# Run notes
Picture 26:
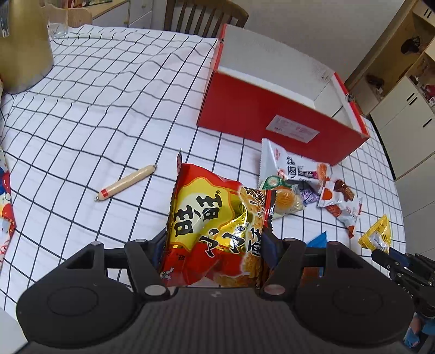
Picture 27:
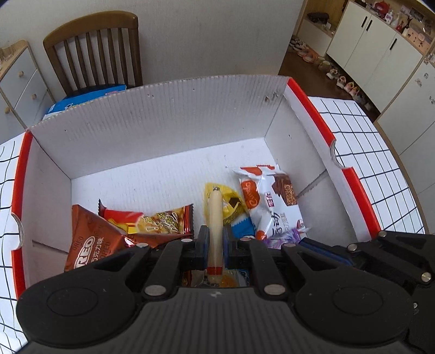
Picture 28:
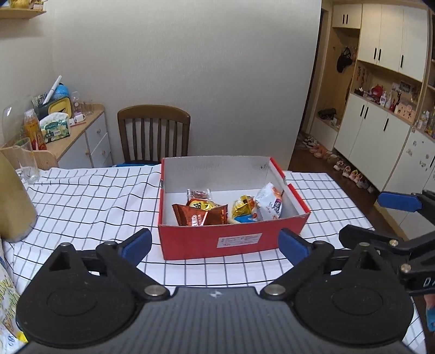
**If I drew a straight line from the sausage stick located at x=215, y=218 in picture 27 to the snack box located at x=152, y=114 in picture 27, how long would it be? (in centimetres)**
Estimated: 11.6 cm.

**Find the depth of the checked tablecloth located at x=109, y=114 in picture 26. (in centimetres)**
Its depth is about 27.7 cm.

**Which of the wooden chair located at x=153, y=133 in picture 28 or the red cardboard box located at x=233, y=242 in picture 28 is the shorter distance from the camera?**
The red cardboard box, I think.

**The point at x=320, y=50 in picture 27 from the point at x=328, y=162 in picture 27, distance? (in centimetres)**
Roughly 256.3 cm.

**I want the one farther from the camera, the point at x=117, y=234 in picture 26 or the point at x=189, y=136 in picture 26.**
That would be the point at x=189, y=136 in picture 26.

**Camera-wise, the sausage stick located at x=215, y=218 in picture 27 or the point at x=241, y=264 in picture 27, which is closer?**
The point at x=241, y=264 in picture 27 is closer to the camera.

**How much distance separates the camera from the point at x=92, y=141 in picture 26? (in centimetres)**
It's about 25.1 cm away.

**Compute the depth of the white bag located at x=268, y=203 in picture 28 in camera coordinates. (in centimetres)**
Close to 43.1 cm.

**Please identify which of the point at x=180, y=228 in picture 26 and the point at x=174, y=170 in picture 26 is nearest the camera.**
Should be the point at x=180, y=228 in picture 26.

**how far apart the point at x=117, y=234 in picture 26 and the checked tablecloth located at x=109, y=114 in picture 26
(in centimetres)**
That's roughly 18.6 cm.

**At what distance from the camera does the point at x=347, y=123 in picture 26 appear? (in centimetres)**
Maybe 32.3 cm.

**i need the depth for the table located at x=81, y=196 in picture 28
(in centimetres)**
It's about 47.3 cm away.

